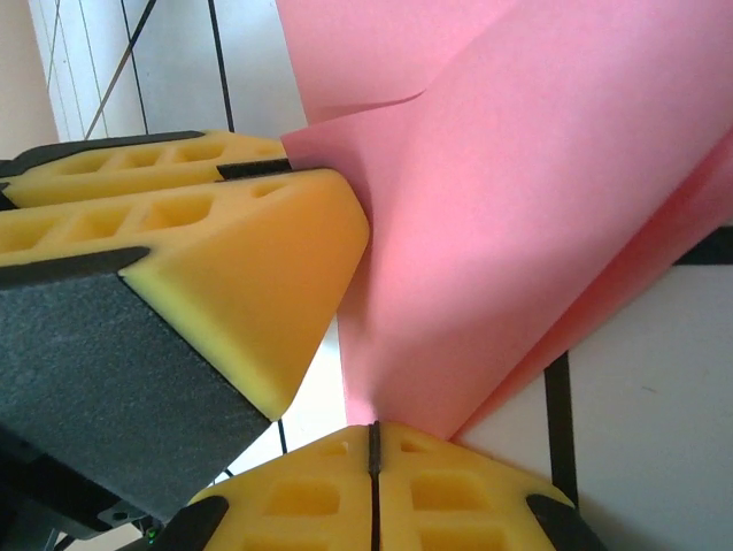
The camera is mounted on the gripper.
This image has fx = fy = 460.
<question>distance from camera to the surface at (285, 249)?
(a) 7.1 cm (b) 2.3 cm (c) 4.1 cm (d) 1.3 cm</question>
<answer>a</answer>
<question>what depth is the surface at (434, 414) at
(a) 12.0 cm (b) 8.4 cm</question>
<answer>b</answer>
<question>For this image, is the camera closer to the surface at (317, 472) or not, when compared with the surface at (337, 373)?
(a) Yes (b) No</question>
<answer>a</answer>
<question>Is the surface at (436, 471) out past 3 cm from the camera?
(a) Yes (b) No</question>
<answer>a</answer>
<question>How much is the distance from the surface at (355, 148) to the surface at (436, 471)?
(a) 3.0 cm (b) 5.7 cm</question>
<answer>b</answer>
<question>When you look at this picture and think about how far things are from the camera, which would you say is nearer, the surface at (355, 148) or the surface at (654, 403)?
(a) the surface at (654, 403) (b) the surface at (355, 148)</question>
<answer>a</answer>
